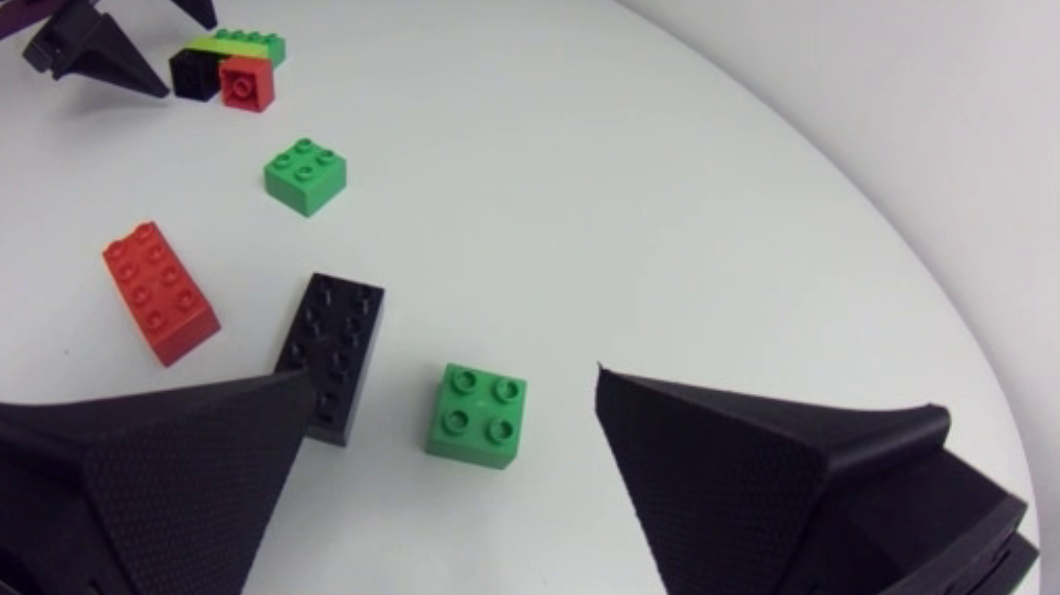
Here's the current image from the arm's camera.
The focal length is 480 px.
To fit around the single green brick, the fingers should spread 1.2 inches.
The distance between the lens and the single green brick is 6.5 inches.
